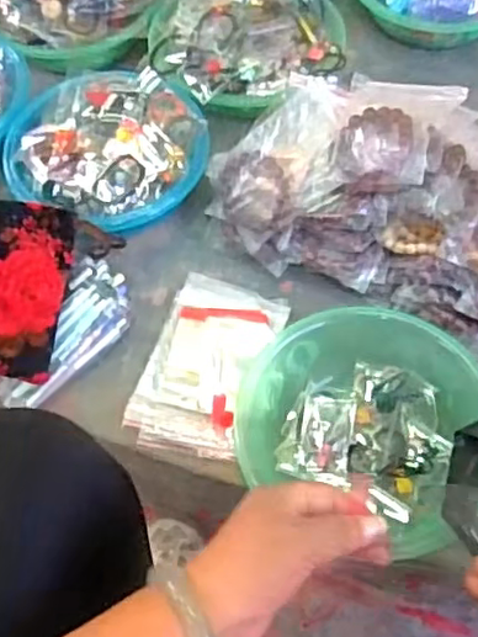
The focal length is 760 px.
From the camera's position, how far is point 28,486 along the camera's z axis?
1.582ft

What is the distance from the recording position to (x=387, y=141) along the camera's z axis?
0.75 m

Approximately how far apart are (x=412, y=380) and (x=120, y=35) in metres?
0.58

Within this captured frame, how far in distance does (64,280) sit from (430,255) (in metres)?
0.37

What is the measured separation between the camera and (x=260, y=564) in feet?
1.31

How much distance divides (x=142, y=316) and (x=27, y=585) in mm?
391

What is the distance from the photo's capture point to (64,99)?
2.929 feet

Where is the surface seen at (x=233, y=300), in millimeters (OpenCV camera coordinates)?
(-5, -20, 826)

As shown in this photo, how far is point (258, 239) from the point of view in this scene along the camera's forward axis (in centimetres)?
81.8

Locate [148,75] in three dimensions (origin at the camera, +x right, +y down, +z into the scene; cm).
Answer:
(-10.6, -28.8, 90.5)

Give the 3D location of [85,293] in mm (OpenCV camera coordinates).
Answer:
(-156, -25, 777)

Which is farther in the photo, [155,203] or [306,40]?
[306,40]

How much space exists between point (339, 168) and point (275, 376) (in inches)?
8.94

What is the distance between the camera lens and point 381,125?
2.507 ft

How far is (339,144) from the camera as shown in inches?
30.72

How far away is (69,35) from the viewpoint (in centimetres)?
95.4

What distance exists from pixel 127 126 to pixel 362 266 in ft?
0.99

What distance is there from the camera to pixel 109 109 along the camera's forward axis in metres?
0.86

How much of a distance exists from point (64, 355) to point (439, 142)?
43.2cm
